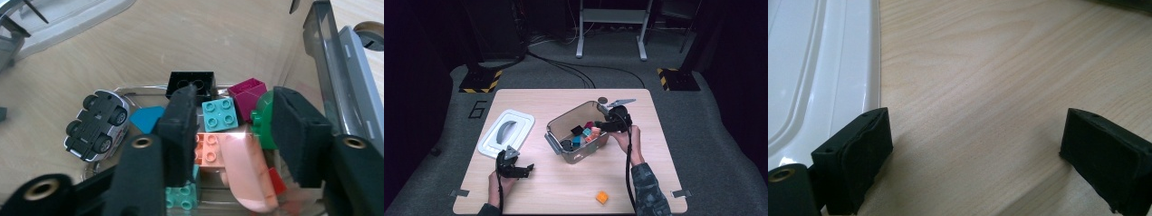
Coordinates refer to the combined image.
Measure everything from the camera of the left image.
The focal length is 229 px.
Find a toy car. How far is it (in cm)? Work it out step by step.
Position in the image: (97, 123)
Edge pixels: (79, 157), (118, 95)
Size in pixels = sqrt((118 - 79)^2 + (157 - 95)^2) = 73 px
Real size ≈ 6.4 cm
Distance = focal length * real size / size in pixels = 229 * 6.4 / 73 = 20.1 cm
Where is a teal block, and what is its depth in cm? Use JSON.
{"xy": [221, 114], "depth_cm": 22.2}
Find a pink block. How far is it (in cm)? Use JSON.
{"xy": [210, 150], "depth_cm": 20.4}
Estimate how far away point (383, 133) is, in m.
0.12
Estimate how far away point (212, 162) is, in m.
0.20
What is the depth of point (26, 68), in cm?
31.8
